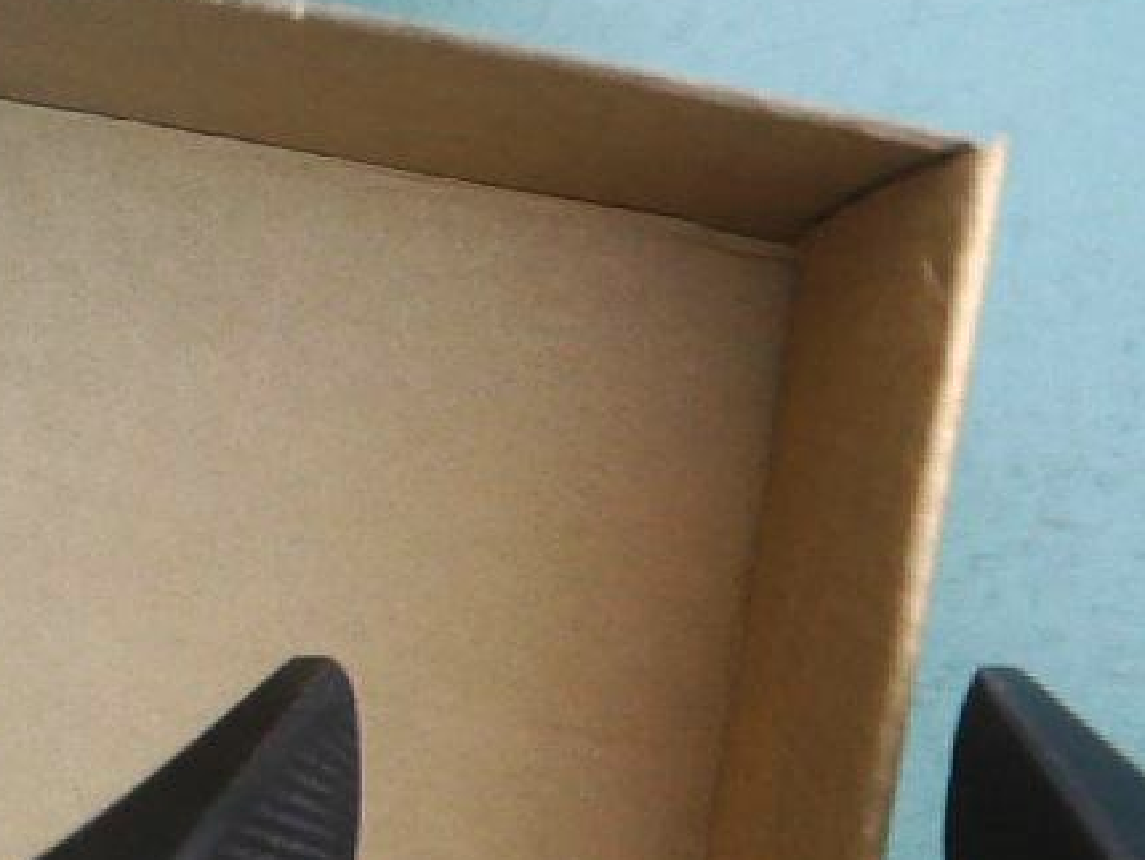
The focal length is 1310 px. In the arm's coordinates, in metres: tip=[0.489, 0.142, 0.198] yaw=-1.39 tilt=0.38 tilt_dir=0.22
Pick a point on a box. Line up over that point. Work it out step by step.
Box: pixel (246, 331)
Going straight down, the gripper lands at: (656, 600)
Offset right in the image ≈ -0.072 m
Offset up in the image ≈ 0.046 m
Image right, in the arm's axes = (cos(yaw), sin(yaw)) = (cos(-1.39), sin(-1.39)) = (0.180, -0.984)
Image up, in the arm's axes = (-sin(yaw), cos(yaw)) = (0.984, 0.180)
Move = offset right × image right + offset up × image up = -0.072 × (0.180, -0.984) + 0.046 × (0.984, 0.180) = (0.032, 0.079) m
New position = tip + move = (0.489, 0.142) + (0.032, 0.079) = (0.521, 0.221) m
Distance to move = √(0.032² + 0.079²) = 0.085 m
Lined up before the move (within 0.02 m)? 0.085 ≥ 0.02, so no
